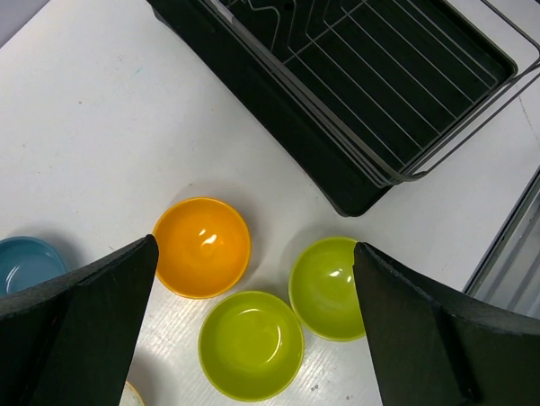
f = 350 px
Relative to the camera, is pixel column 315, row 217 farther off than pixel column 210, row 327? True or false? True
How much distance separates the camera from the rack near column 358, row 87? About 430 millimeters
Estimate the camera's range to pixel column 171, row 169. About 460 millimeters
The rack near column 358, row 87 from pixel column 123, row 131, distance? About 311 millimeters
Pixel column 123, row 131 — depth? About 470 millimeters
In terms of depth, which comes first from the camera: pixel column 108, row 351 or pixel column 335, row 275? Pixel column 108, row 351
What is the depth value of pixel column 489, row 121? About 482 millimeters
